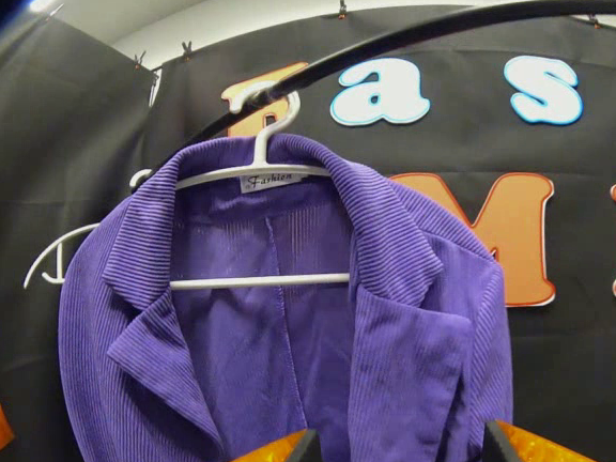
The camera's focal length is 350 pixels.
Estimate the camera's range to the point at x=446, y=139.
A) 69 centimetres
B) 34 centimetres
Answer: A
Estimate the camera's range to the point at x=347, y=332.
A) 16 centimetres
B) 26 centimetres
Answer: B
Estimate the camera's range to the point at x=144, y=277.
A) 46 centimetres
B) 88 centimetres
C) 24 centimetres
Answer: C
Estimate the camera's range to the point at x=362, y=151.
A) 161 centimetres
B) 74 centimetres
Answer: B
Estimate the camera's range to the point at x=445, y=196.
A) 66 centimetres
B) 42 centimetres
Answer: A
